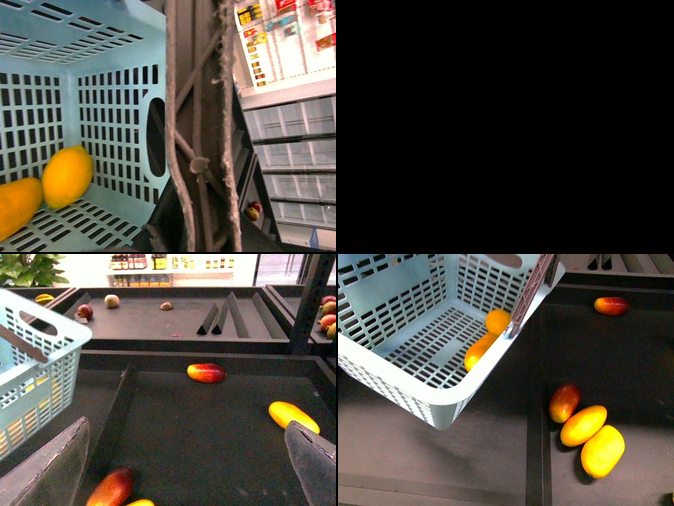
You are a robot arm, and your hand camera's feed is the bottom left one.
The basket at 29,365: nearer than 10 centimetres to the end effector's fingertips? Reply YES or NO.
NO

